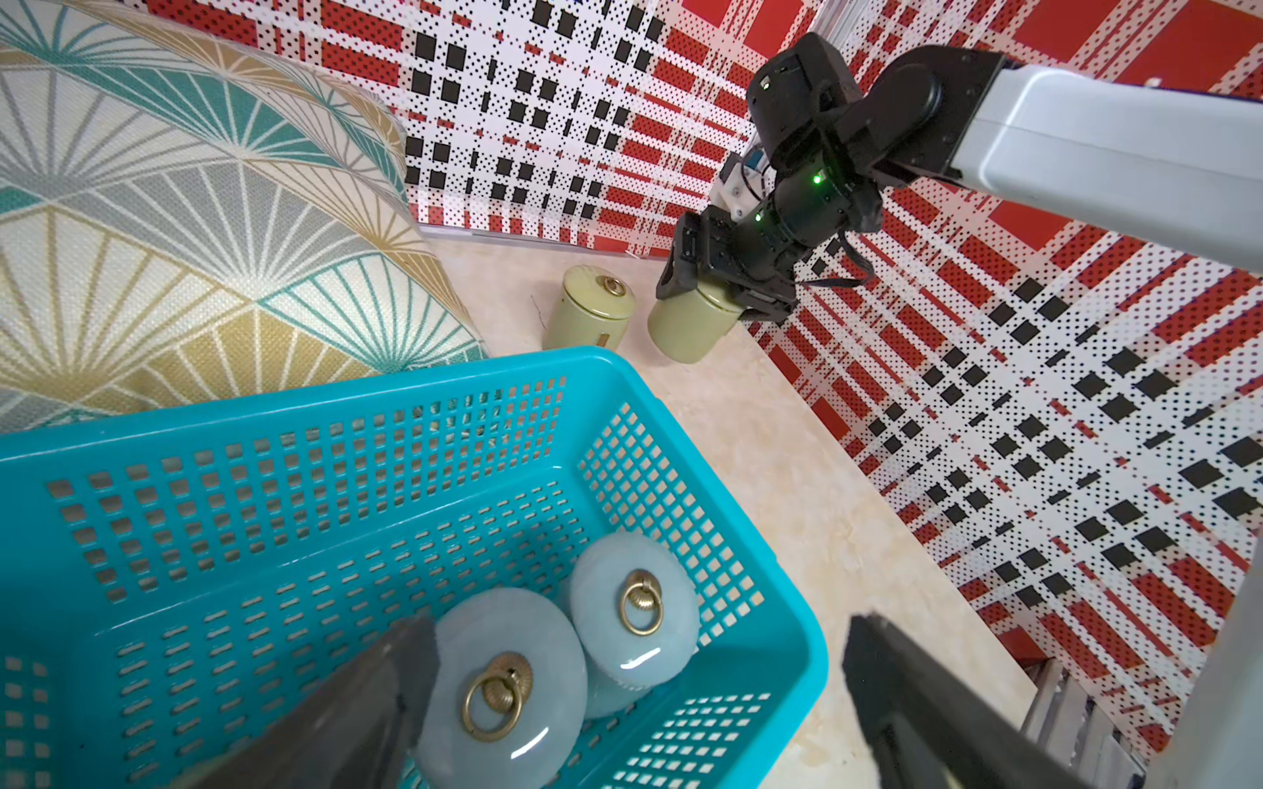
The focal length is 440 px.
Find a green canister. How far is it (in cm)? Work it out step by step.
Pixel: (594, 310)
Endpoints: (557, 303), (626, 327)
Size in pixels = √((626 − 557)² + (327 − 303)²) = 73 px
Real size ≈ 7.2 cm
Depth = focal length × real size ÷ size in pixels = 440 × 7.2 ÷ 73 = 43.4 cm
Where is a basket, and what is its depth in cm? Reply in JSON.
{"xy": [221, 540], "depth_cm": 23.4}
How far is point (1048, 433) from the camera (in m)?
0.516
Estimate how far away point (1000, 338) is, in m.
0.541
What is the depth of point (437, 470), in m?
0.306
